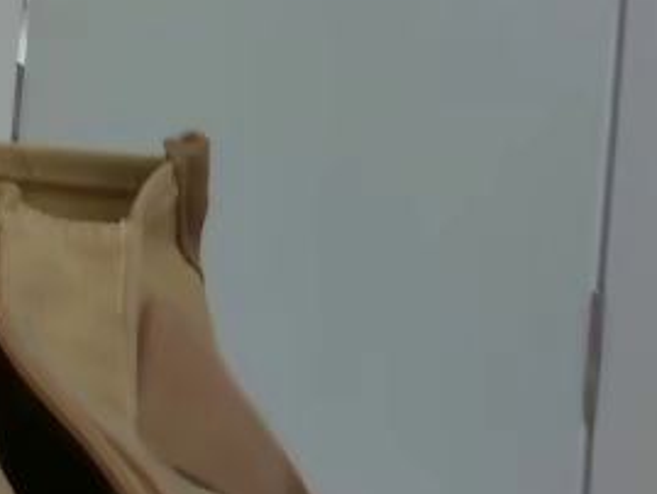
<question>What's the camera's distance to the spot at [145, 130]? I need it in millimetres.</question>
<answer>721 mm</answer>
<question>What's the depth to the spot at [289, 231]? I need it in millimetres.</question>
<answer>639 mm</answer>
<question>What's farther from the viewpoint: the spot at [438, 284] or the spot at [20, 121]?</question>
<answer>the spot at [20, 121]</answer>
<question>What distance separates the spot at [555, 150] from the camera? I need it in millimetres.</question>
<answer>540 mm</answer>
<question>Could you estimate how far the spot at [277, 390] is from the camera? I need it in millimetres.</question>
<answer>639 mm</answer>
